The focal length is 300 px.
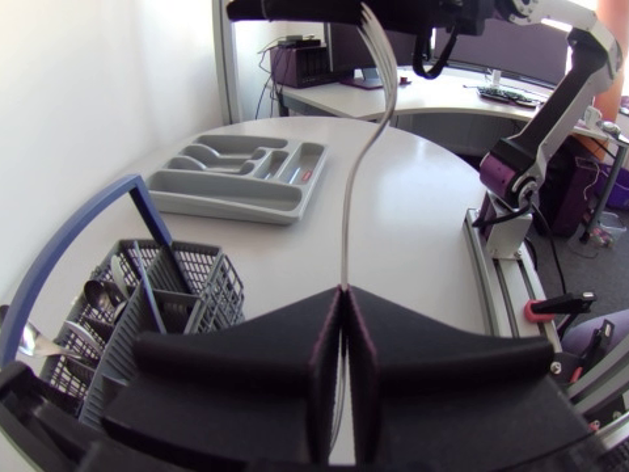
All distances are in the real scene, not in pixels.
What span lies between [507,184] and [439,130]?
79.14 inches

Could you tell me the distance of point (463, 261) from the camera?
0.408 m

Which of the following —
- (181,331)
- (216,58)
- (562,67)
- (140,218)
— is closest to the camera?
(181,331)

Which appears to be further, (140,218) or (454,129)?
(454,129)

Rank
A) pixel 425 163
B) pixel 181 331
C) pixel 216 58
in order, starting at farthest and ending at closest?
pixel 216 58 > pixel 425 163 > pixel 181 331

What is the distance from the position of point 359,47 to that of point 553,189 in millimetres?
1338

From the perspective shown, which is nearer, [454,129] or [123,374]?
[123,374]

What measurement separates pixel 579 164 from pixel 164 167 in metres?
1.765

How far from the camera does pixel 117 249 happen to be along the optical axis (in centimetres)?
29.6

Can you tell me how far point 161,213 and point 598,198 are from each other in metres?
2.314

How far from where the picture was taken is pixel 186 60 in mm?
918

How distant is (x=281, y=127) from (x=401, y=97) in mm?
594

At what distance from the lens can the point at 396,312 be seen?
0.223 feet

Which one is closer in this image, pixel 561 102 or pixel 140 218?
pixel 561 102

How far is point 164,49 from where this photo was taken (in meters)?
0.786

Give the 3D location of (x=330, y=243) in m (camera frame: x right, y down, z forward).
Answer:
(0.025, 0.011, 0.460)

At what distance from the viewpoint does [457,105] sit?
106.6 centimetres

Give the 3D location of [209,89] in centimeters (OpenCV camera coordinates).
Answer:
(-47.0, -61.7, 111.6)

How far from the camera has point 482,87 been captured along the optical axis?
1324 mm

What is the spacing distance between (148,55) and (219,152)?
468 mm

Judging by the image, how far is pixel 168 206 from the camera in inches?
20.91

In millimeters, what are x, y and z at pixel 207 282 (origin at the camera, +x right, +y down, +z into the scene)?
(-95, 42, 249)

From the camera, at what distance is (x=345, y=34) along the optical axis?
3.389 ft
